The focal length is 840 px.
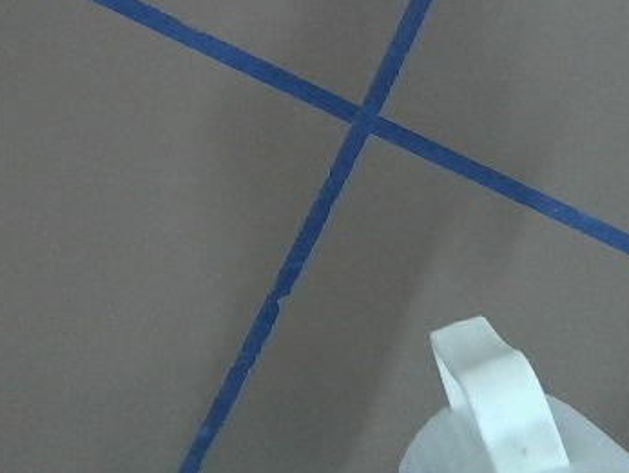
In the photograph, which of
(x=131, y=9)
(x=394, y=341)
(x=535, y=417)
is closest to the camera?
(x=535, y=417)

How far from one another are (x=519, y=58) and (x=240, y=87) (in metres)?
0.137

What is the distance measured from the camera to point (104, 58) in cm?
41.1

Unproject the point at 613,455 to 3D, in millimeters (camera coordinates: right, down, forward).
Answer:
(74, 54, 207)

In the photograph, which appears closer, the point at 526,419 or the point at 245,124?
the point at 526,419

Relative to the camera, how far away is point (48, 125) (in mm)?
420

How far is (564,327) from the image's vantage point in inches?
17.17

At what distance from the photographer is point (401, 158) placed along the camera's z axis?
0.417 meters

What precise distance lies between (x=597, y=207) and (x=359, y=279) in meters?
0.127

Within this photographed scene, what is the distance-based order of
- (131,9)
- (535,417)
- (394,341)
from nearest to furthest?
(535,417) < (131,9) < (394,341)

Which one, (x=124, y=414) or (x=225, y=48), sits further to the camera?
(x=124, y=414)

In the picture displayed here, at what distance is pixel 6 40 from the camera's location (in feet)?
1.346

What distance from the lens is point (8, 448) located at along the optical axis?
0.463 metres

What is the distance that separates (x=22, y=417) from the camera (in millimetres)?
458

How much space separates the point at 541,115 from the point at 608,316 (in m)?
0.113

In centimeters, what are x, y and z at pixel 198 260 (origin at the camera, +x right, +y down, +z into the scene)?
(-5.7, 1.1, 43.4)

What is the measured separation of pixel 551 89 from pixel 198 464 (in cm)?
26.6

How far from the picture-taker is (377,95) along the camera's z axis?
16.12 inches

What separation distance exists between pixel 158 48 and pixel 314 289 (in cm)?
14.1

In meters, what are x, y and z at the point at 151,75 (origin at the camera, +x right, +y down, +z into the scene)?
(-0.078, -0.078, 0.411)

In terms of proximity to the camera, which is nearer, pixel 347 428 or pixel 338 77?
pixel 338 77

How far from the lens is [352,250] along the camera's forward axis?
16.93 inches

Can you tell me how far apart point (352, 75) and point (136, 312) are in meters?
0.162
